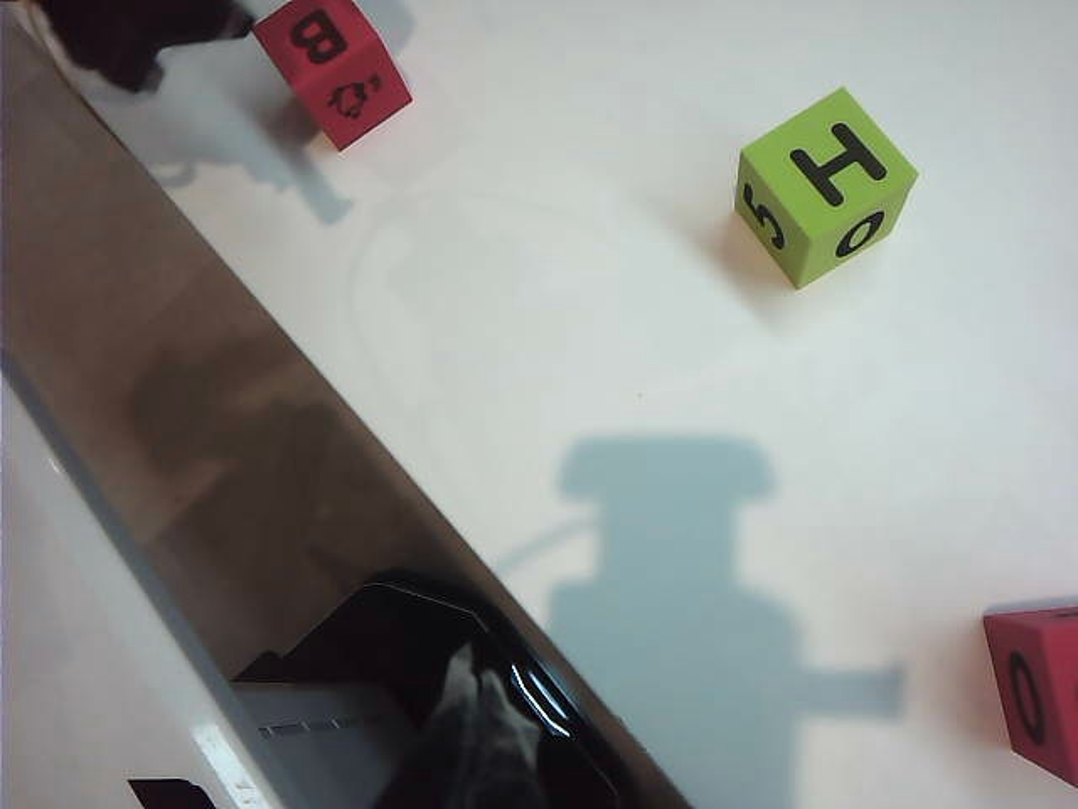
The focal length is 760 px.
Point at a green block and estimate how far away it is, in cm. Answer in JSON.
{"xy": [826, 181], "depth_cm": 31.1}
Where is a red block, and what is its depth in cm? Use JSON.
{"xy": [324, 46], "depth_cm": 37.5}
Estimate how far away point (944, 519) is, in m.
0.318
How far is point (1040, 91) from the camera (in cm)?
35.5
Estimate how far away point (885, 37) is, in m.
0.376
